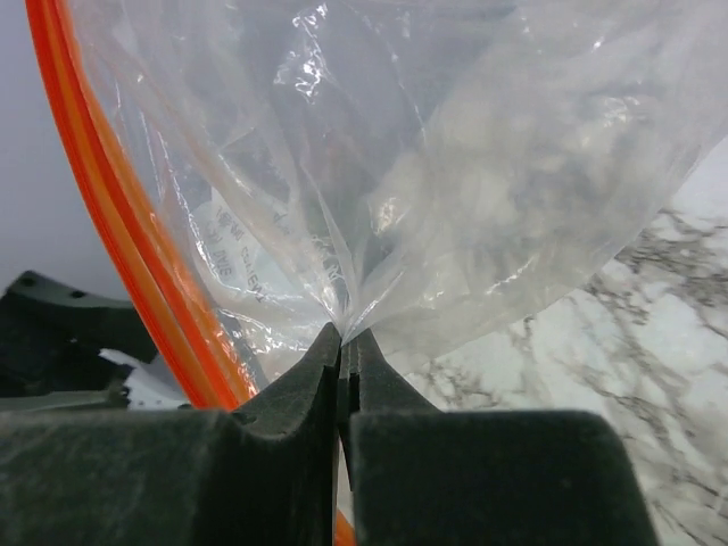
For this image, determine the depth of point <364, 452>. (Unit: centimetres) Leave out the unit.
3.3
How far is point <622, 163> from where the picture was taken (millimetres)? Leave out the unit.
376
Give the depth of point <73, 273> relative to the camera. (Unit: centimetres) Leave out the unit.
64.0
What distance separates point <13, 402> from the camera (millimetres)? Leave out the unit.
229
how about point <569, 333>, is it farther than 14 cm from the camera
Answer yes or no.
Yes.
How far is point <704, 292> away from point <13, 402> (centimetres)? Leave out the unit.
41.9
